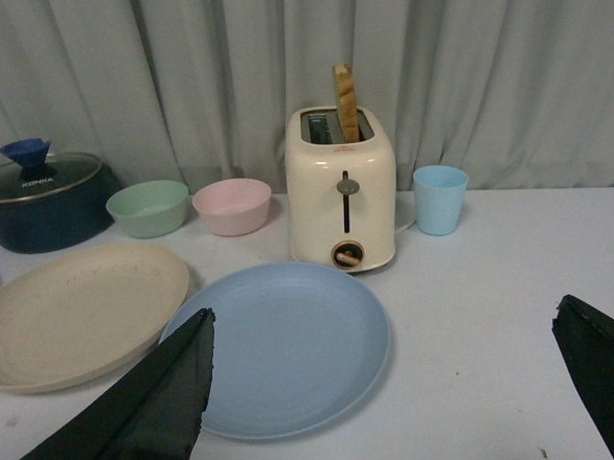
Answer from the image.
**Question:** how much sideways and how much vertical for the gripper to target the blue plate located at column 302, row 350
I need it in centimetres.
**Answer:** Go 4.0 centimetres left and 25.7 centimetres down.

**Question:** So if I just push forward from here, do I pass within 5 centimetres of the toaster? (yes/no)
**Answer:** No.

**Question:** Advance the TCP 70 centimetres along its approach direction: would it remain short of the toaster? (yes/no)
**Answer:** No.

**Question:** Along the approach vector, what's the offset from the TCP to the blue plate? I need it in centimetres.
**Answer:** About 22.0 centimetres along the axis.

